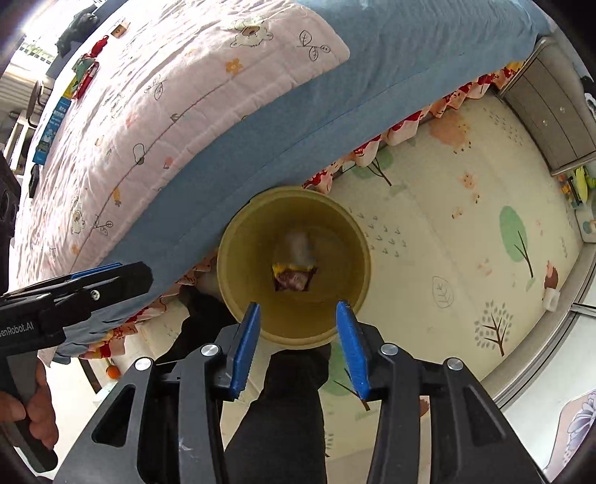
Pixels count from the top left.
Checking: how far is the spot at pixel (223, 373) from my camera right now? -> about 2.8 in
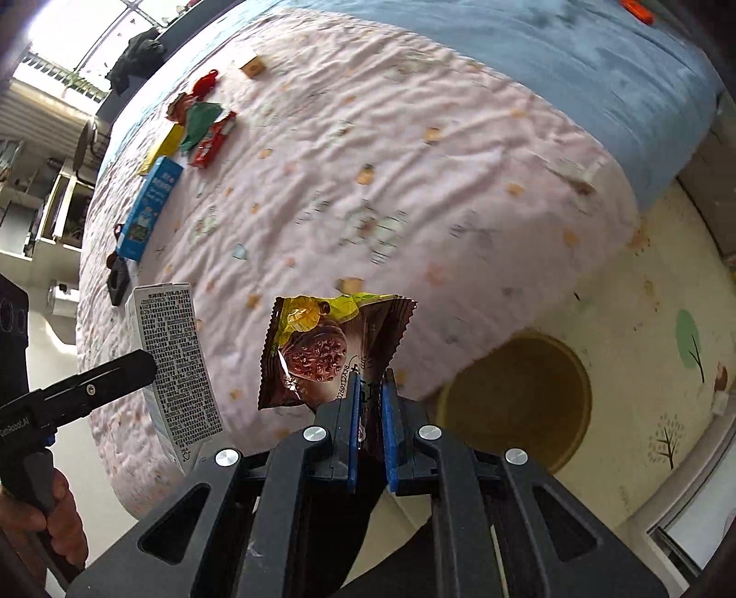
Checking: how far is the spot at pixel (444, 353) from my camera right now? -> about 8.9 in
